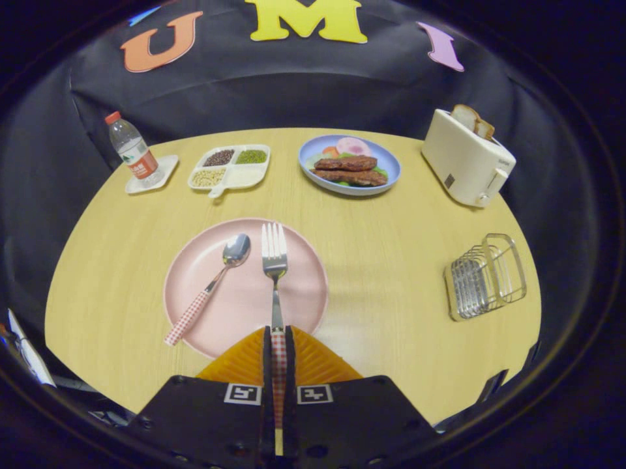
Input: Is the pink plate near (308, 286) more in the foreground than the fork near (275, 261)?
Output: No
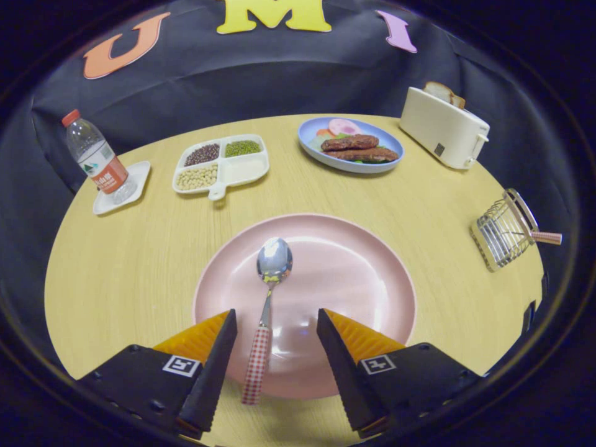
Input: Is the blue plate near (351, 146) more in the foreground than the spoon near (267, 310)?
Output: No
